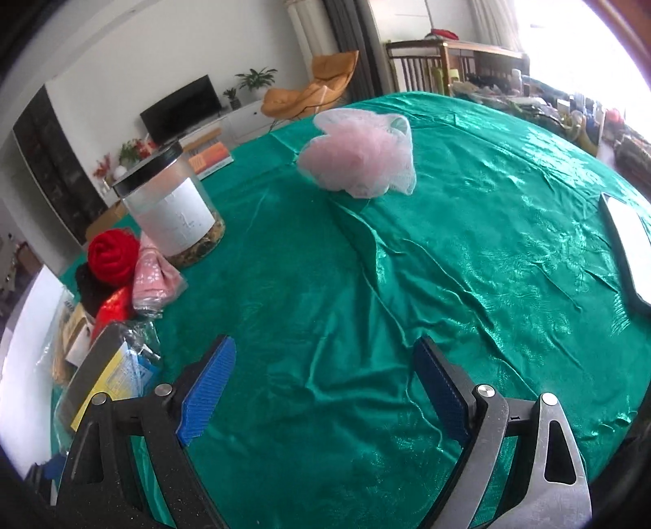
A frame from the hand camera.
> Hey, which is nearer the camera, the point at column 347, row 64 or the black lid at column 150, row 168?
The black lid at column 150, row 168 is nearer.
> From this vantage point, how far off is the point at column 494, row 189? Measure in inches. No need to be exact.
I'd estimate 8 in.
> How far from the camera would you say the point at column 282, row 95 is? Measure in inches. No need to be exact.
I'd estimate 69 in.
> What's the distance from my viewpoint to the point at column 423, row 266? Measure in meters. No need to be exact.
I'd estimate 0.17 m.
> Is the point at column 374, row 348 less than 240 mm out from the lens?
Yes
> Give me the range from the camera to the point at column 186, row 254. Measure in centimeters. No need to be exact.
Estimated at 24 cm.
